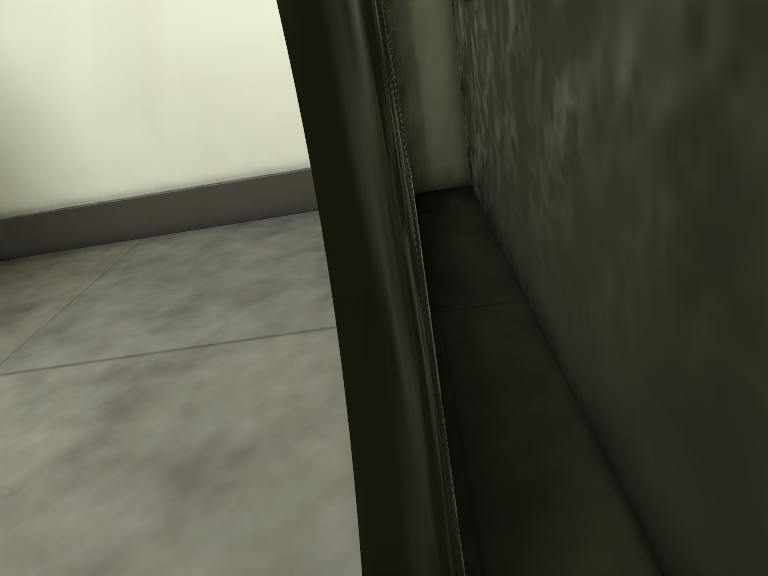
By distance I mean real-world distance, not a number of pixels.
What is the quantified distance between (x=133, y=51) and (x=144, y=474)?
74.2cm

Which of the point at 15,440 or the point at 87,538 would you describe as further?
the point at 15,440

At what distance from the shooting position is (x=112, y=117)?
97.0 centimetres

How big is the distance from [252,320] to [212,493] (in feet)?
0.89

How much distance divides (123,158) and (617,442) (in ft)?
3.05

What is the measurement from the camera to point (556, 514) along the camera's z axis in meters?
0.34

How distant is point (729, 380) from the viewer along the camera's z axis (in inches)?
7.87

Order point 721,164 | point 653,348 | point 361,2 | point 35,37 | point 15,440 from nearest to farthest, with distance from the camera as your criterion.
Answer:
1. point 361,2
2. point 721,164
3. point 653,348
4. point 15,440
5. point 35,37

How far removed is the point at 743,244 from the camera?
17.9 centimetres

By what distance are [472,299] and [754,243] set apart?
441 millimetres

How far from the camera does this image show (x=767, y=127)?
158 millimetres

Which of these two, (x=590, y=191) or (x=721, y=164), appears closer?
(x=721, y=164)

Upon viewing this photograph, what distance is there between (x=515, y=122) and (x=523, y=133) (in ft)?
0.11

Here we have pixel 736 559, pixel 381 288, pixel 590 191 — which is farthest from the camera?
pixel 590 191

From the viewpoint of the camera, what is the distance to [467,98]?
2.868 feet

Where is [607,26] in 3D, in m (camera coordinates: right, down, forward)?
(0.101, -0.119, 0.265)

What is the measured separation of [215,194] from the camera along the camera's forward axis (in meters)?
1.01

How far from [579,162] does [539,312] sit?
223 millimetres

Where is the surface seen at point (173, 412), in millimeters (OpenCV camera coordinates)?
(-184, 109, 511)

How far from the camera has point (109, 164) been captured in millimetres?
1002

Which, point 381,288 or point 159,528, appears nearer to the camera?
point 381,288

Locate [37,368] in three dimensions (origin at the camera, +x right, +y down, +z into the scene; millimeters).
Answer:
(-377, 88, 635)

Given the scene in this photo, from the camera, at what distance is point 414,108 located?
0.96m
